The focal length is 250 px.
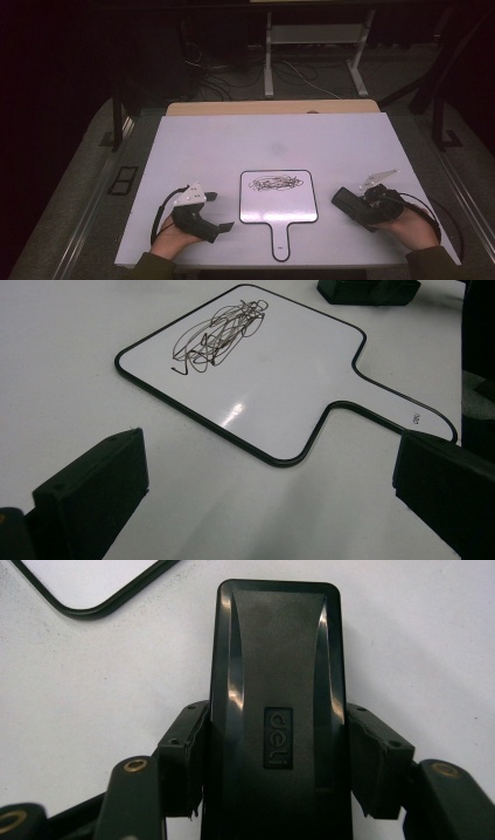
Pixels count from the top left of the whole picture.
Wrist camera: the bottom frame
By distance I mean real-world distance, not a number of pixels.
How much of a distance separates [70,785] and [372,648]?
0.15 m

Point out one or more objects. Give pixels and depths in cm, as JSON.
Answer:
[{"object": "black eraser", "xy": [274, 677], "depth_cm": 8.1}]

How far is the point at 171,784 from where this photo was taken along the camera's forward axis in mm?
64

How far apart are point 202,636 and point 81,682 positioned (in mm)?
63

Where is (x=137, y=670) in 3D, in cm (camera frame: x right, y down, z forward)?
(-5.3, -1.4, 12.3)

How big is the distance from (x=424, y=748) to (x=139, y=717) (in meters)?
0.13

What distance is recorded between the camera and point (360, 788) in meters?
0.07

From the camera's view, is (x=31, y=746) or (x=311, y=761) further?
(x=31, y=746)

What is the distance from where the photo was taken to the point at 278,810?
0.242ft

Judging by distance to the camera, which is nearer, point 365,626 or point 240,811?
point 240,811

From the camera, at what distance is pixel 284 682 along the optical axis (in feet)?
0.26

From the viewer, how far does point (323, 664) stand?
8.2cm

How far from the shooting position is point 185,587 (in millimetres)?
132

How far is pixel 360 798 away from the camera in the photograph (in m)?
0.07

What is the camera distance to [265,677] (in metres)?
0.08

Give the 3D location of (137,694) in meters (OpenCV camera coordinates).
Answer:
(-0.052, -0.002, 0.120)
